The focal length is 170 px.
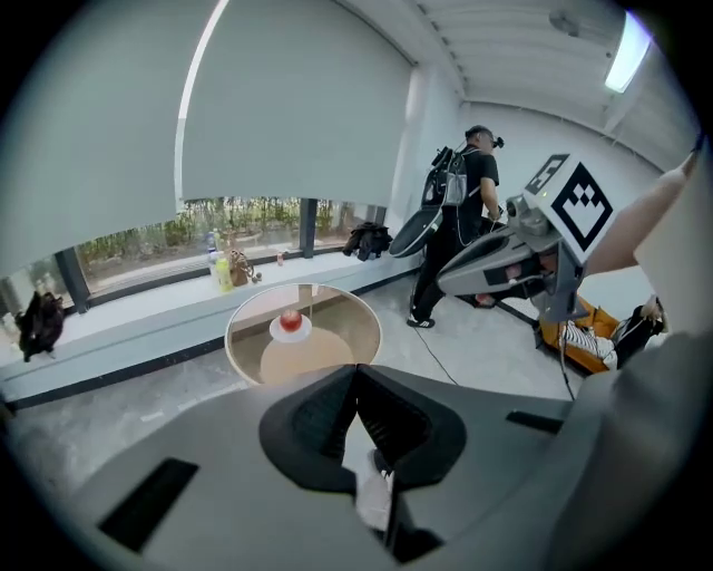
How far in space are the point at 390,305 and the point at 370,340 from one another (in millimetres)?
1131

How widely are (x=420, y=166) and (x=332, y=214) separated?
109.5 cm

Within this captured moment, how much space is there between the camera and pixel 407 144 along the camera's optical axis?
4.753 feet

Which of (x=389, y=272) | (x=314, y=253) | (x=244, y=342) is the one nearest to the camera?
(x=244, y=342)

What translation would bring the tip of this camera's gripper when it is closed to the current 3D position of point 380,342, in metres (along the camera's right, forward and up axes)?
(0.083, 0.532, -0.176)

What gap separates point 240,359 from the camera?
466mm

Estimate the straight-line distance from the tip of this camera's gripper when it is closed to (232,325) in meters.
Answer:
0.702

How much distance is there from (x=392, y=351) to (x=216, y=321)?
1.218m

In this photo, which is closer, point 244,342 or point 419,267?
point 244,342

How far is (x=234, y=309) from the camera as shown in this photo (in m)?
0.903

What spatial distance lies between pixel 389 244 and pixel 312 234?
0.876m

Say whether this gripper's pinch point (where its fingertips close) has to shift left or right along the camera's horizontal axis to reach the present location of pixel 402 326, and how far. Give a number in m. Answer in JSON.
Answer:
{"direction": "right", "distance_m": 0.407}

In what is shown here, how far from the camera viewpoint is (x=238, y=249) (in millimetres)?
1136

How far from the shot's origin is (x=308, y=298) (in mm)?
884

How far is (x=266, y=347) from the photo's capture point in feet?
1.778

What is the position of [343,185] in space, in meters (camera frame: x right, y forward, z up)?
(-0.115, 1.295, 0.838)

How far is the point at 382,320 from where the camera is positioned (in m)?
1.519

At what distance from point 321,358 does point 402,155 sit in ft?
6.643

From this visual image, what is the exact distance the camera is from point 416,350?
48.94 inches

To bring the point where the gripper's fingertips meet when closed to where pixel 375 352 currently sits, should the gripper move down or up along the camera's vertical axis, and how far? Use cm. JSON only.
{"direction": "down", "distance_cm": 19.9}

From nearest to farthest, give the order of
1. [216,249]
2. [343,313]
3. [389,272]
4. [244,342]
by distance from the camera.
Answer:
[244,342], [343,313], [216,249], [389,272]

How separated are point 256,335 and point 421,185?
2064 mm

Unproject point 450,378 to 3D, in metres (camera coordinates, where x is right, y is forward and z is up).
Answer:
(0.673, 1.033, -0.677)

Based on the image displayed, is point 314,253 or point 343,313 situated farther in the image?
point 314,253

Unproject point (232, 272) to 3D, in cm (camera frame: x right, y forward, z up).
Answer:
(-76.9, 89.6, 7.6)

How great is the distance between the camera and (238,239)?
110.4cm

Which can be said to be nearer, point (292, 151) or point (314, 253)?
point (292, 151)
